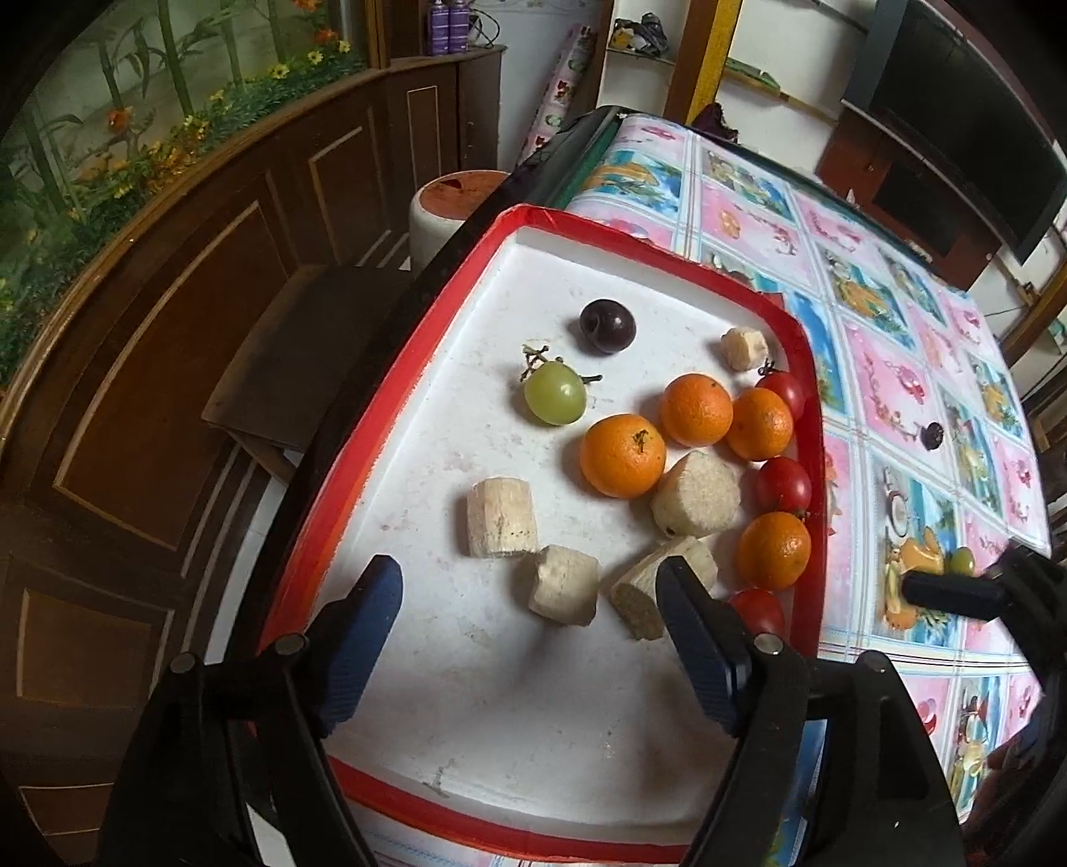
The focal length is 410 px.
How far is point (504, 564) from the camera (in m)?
0.154
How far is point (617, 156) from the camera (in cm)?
33.3
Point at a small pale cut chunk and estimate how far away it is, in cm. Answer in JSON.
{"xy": [501, 528], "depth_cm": 13.6}
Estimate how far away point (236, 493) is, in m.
0.804
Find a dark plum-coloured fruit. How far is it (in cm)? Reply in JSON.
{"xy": [609, 326], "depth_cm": 18.8}
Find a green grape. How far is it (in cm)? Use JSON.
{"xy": [553, 389], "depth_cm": 16.6}
